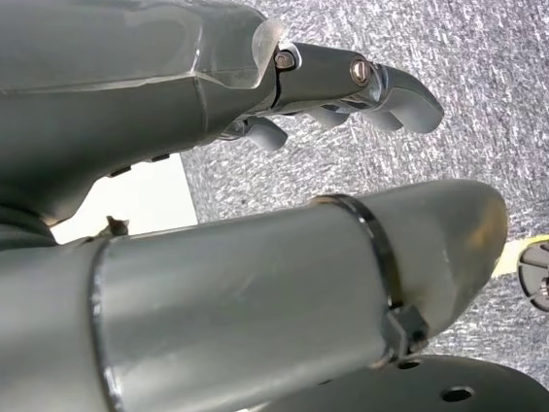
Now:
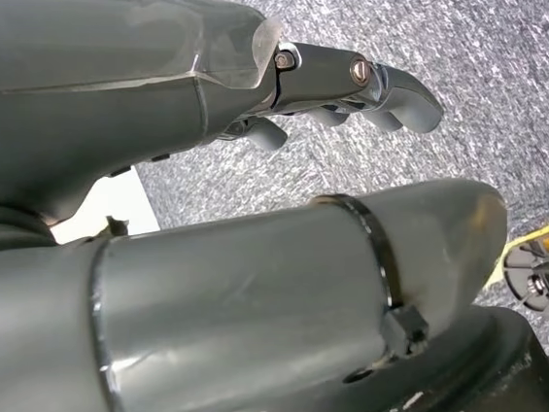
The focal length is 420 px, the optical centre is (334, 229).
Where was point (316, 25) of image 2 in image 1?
out of view
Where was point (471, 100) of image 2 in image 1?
[526, 82]
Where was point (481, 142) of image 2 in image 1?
[526, 129]
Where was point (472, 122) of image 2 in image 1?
[521, 106]
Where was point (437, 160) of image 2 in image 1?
[475, 138]
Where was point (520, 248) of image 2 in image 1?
[540, 246]
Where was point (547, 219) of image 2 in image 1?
out of view
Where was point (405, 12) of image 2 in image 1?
out of view
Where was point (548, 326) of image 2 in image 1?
out of view
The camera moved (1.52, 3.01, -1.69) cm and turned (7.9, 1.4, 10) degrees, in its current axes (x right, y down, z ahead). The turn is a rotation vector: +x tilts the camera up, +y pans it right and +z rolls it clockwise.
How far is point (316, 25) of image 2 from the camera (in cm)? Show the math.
In image 1: out of view, so can't triangulate
Estimated depth ≈ 81.2 cm
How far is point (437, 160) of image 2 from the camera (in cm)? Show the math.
In image 1: (475, 138)
Lens distortion: small
With the camera's turn undone = (475, 138) rotated by (-7.9, -1.4, -10) degrees = (448, 176)
Parallax in y = 176 - 160 = 16 px
Pixels from centre = 176 - 229 = -53 px
Depth = (focal length × move down - pixels from centre × move ahead) / parallax = (420 × 3.01 - (-53) × (-1.69)) / 16 = (1264.2 - 89.57) / 16 = 1174.63 / 16 = 73.4 cm
